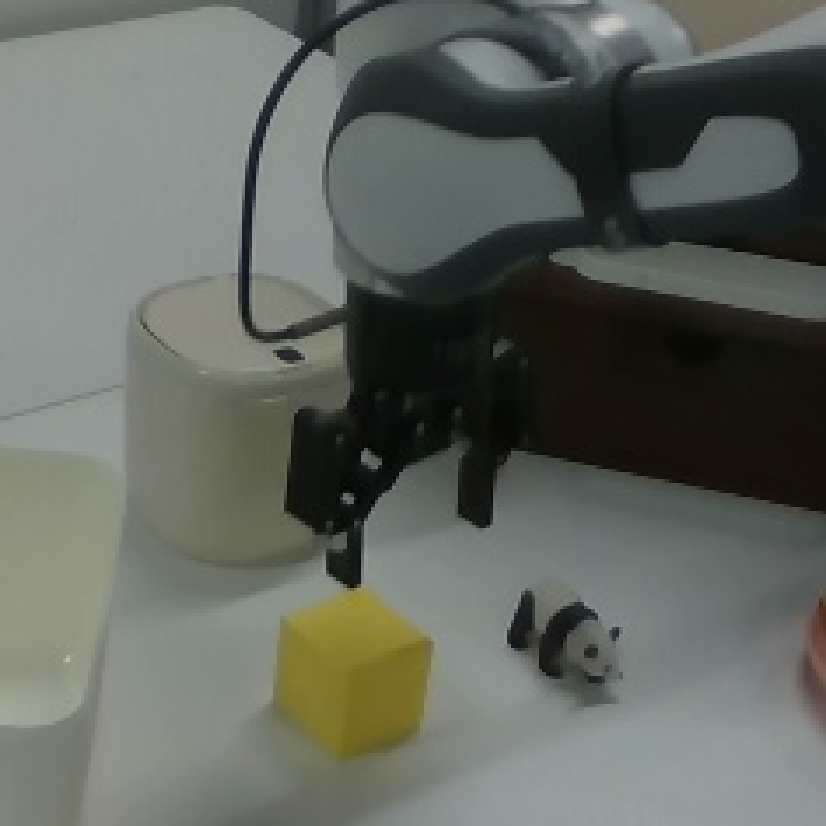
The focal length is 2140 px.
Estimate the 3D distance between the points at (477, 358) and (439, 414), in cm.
5.0
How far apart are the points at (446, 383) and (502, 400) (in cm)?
9.6
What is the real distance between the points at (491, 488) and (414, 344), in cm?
13.8
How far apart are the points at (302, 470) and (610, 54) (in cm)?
27.2
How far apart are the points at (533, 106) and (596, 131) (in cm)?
2.9
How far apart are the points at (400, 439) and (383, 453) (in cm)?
1.3
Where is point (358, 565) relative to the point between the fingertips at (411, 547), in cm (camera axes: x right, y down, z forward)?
-2.9, 0.9, -3.8
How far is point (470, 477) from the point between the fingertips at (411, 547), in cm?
5.0
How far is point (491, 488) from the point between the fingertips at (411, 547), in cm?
5.3
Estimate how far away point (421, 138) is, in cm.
82.6
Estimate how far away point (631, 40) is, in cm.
88.4
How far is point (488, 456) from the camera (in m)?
1.11
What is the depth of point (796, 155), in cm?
73.6
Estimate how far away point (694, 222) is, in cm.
77.2
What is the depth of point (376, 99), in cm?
84.1
